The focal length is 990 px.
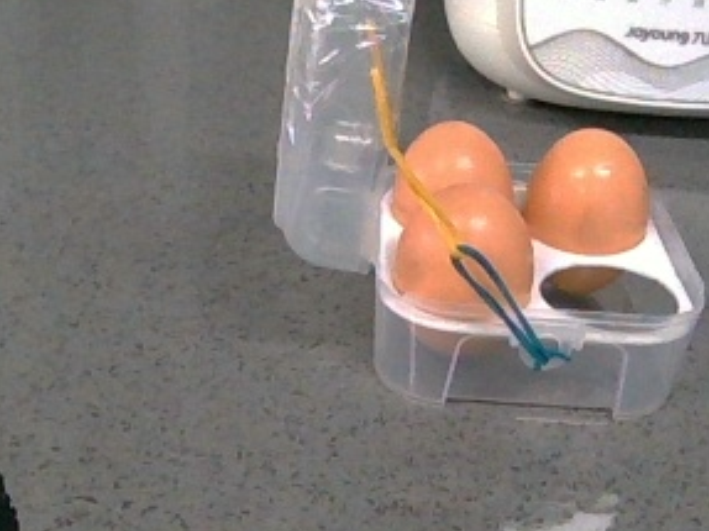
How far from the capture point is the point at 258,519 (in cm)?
25.8

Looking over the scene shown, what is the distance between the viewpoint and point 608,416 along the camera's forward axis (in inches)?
12.00

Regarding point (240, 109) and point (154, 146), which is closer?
point (154, 146)

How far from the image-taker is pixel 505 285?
0.278 m

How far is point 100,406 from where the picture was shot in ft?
0.968

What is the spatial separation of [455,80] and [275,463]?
0.336m

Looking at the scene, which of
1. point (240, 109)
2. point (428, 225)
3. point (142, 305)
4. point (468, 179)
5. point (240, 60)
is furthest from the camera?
point (240, 60)

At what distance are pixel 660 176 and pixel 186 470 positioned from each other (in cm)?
28.9

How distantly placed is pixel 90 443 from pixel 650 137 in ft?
1.116

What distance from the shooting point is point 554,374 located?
0.296m

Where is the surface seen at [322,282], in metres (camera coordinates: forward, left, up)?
(0.363, 0.012, -0.007)

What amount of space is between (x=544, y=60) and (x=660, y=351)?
0.227m

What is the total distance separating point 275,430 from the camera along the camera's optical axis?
0.949 feet

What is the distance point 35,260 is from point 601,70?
0.280 meters

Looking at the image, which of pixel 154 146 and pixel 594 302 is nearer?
pixel 594 302

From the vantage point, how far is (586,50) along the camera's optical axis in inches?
18.81

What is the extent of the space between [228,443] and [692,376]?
15.6cm

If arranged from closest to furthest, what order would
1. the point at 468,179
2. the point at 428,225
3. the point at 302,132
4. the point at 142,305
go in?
1. the point at 302,132
2. the point at 428,225
3. the point at 468,179
4. the point at 142,305

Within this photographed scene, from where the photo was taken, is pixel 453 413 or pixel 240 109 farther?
pixel 240 109

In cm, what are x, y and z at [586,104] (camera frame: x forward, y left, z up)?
(49.6, -11.5, 7.9)

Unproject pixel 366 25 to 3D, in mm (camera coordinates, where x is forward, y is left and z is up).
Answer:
(235, -3, 56)

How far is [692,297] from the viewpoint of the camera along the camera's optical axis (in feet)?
0.995

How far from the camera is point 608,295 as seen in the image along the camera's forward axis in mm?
318
